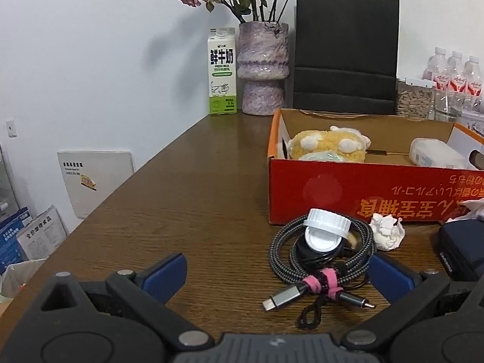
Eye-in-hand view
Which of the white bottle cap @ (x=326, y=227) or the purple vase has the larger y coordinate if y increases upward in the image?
the purple vase
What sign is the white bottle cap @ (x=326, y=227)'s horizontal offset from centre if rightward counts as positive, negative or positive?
positive
